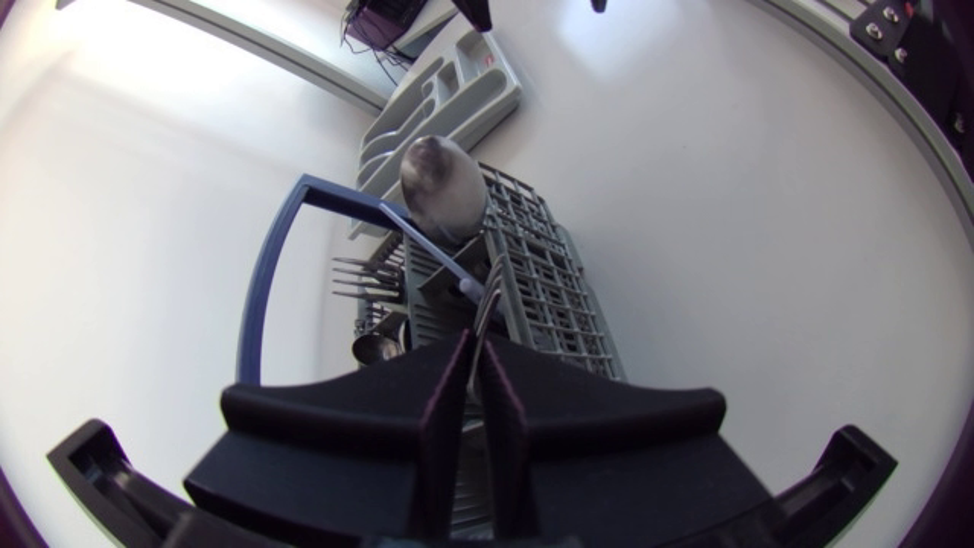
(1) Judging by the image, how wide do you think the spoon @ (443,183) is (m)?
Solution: Looks like 0.038 meters.
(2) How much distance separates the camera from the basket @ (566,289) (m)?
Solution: Somewhere near 0.199 meters.
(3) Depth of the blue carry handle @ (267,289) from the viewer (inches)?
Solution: 5.5 inches or so.
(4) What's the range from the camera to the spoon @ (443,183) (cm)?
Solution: Close to 14.0 centimeters.
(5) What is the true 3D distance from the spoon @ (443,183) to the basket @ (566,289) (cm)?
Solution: approx 10.3 centimeters
